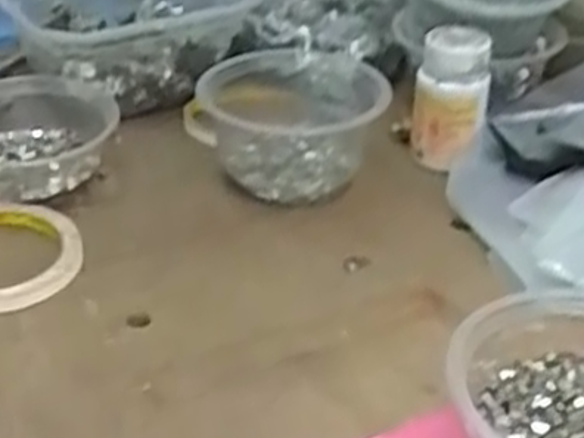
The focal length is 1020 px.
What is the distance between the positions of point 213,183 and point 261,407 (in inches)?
7.89

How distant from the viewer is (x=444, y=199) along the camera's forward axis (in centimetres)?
62.2

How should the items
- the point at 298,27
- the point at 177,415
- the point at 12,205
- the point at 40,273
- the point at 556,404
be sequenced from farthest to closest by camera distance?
the point at 298,27 > the point at 12,205 > the point at 40,273 > the point at 177,415 > the point at 556,404

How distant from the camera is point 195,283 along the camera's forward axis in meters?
0.551

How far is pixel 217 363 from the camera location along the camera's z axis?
1.632 ft

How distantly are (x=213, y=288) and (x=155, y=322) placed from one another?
1.64 inches

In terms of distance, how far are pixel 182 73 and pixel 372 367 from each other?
0.291 meters

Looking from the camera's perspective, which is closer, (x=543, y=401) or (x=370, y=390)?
(x=543, y=401)

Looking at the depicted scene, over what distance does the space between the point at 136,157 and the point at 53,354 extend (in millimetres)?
214

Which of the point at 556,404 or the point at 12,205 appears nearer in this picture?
the point at 556,404

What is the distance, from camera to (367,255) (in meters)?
0.586

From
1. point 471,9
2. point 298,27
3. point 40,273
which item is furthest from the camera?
point 298,27

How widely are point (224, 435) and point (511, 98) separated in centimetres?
34.3

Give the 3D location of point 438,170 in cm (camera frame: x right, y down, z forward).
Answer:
(9.1, -3.1, 64.8)

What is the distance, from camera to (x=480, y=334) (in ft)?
1.379

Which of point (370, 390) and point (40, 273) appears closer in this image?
point (370, 390)

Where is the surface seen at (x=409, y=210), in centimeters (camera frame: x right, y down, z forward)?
(7.0, -0.5, 62.1)

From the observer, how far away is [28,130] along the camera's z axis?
664 mm

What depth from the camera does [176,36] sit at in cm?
69.4

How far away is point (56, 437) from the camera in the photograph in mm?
455

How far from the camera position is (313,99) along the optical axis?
2.469ft

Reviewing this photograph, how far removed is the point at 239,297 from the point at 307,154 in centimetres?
14.0

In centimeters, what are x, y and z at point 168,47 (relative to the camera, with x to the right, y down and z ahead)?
(-8.5, -11.8, 69.6)
